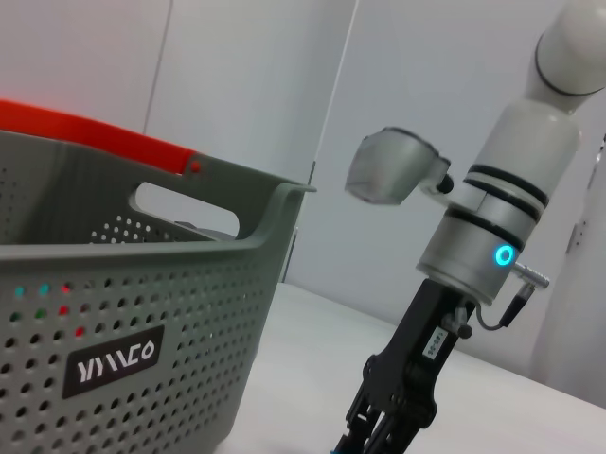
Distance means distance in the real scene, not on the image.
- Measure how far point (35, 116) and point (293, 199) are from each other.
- 9.7 in
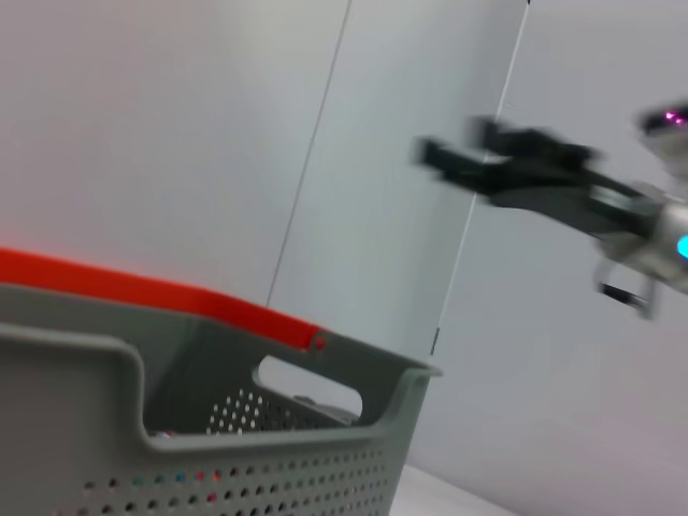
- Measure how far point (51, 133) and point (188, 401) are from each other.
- 9.7 in
